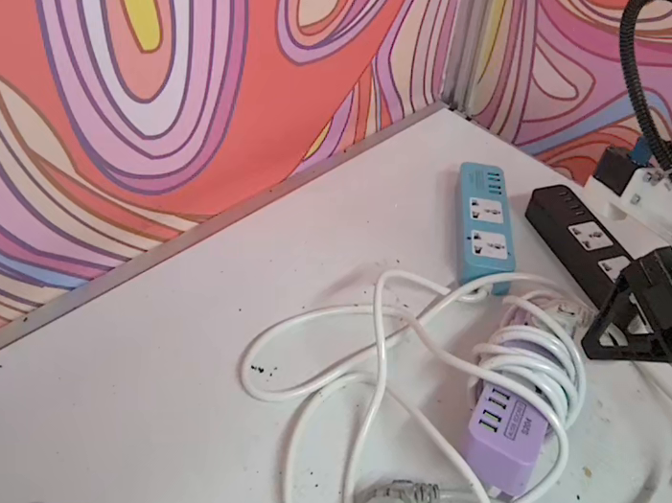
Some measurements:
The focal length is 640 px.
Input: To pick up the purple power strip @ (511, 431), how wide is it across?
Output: Width-wise, the purple power strip @ (511, 431) comes in at 1.9 inches.
